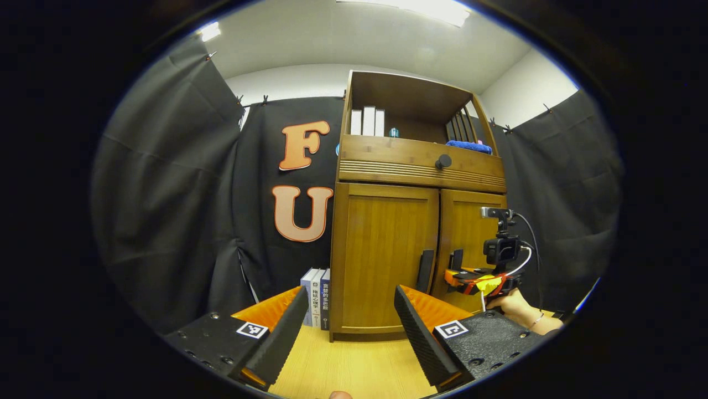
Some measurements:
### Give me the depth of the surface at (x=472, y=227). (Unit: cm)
43.3

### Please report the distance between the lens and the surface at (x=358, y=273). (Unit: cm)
42.1

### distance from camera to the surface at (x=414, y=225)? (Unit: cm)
43.7

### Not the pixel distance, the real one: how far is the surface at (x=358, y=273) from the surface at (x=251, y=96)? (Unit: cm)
221.9

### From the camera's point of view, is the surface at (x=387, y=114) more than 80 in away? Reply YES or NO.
NO

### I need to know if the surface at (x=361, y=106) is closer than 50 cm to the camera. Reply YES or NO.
NO

